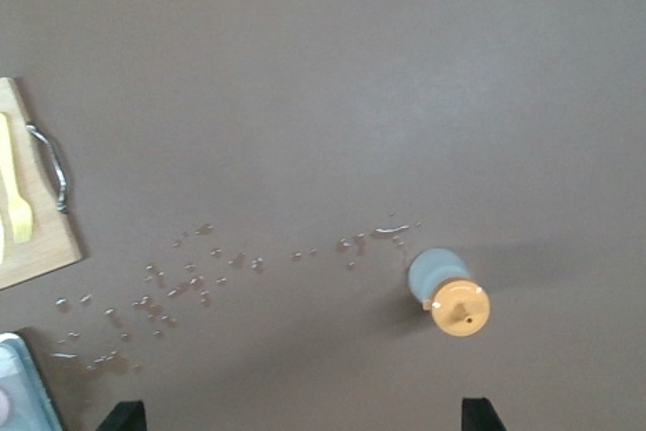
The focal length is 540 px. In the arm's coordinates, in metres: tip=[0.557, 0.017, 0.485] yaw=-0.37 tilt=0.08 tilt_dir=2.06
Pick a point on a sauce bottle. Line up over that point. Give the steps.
Sauce bottle: pixel (449, 296)
Going straight down, the gripper lands at: (354, 236)
Gap right in the picture ≈ 0.092 m
Gap up in the picture ≈ -0.040 m
Picture right, in the arm's axes = (cos(yaw), sin(yaw)) = (cos(-0.37), sin(-0.37)) = (0.932, -0.362)
Picture up, in the arm's axes = (-sin(yaw), cos(yaw)) = (0.362, 0.932)
Move = gap right × picture right + gap up × picture up = 0.092 × (0.932, -0.362) + (-0.040) × (0.362, 0.932) = (0.071, -0.071) m
Goal = tip + move = (0.557, 0.017) + (0.071, -0.071) = (0.628, -0.054) m
Distance to move = √(0.071² + (-0.071)²) = 0.100 m
Lined up before moving (within 0.02 m)? 0.100 ≥ 0.02, so no
